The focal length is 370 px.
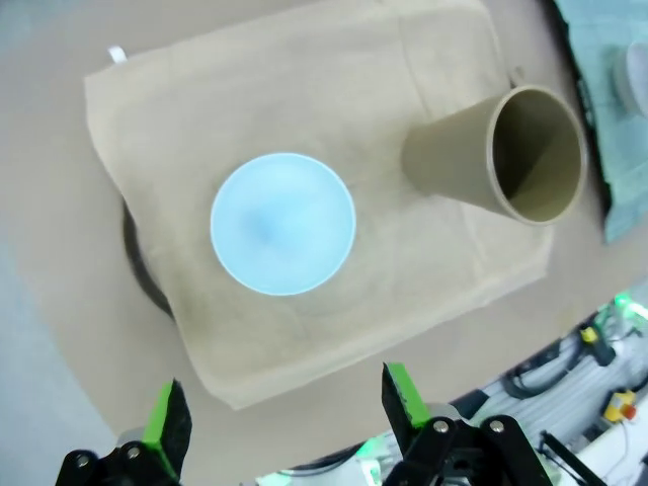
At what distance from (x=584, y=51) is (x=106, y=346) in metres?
0.68

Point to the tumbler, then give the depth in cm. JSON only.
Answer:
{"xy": [506, 156], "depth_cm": 26.7}

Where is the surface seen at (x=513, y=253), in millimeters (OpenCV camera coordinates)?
(216, 3, 361)

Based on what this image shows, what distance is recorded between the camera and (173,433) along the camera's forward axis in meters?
0.11

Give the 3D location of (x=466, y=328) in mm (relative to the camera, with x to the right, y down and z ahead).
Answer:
(177, 91, 400)

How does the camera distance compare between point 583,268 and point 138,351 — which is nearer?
point 138,351

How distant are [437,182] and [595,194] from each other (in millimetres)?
307

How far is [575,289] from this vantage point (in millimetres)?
418

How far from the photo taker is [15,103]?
276mm

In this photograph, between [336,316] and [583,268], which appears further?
[583,268]

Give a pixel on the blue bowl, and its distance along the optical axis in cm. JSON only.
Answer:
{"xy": [282, 224], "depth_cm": 30.9}

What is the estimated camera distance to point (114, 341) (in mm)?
346

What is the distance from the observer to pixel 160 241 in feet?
1.05

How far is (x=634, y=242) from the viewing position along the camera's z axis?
42.3 centimetres

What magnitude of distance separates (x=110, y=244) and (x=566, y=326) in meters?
0.58

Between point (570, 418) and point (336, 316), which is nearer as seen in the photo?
point (336, 316)

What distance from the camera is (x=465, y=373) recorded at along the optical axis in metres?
0.41

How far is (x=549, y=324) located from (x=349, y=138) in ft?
1.19

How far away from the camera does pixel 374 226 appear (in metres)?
0.35
